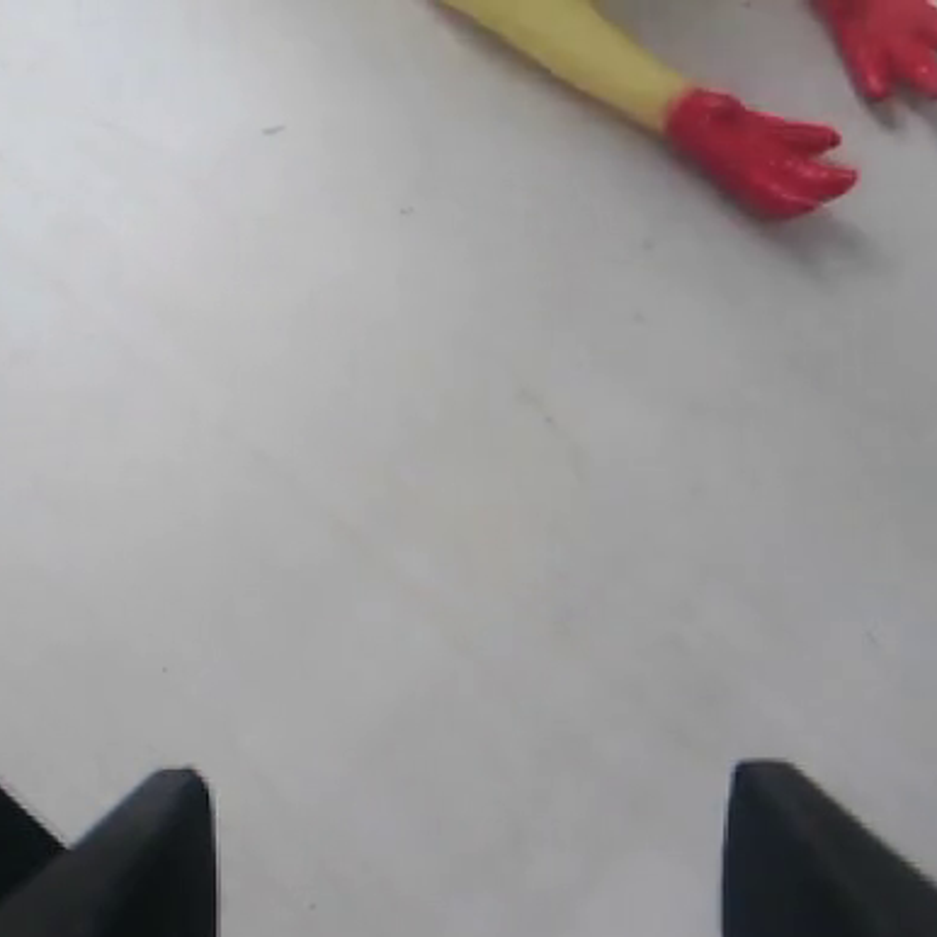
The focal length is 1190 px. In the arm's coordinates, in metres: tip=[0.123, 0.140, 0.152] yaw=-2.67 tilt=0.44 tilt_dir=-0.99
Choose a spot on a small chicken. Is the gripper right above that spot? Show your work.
Small chicken: at (768, 158)
Going straight down, the gripper lands at: (490, 721)
Offset right in the image ≈ 0.064 m
Offset up in the image ≈ 0.135 m
Image right, in the arm's axes = (cos(yaw), sin(yaw)) = (cos(-2.67), sin(-2.67)) = (-0.891, -0.454)
Image up, in the arm's axes = (-sin(yaw), cos(yaw)) = (0.454, -0.891)
Move = offset right × image right + offset up × image up = 0.064 × (-0.891, -0.454) + 0.135 × (0.454, -0.891) = (0.004, -0.149) m
Target = tip + move = (0.123, 0.140) + (0.004, -0.149) = (0.127, -0.009) m
Distance to move = √(0.004² + (-0.149)²) = 0.149 m
Lined up (within 0.02 m)? 0.149 ≥ 0.02, so no
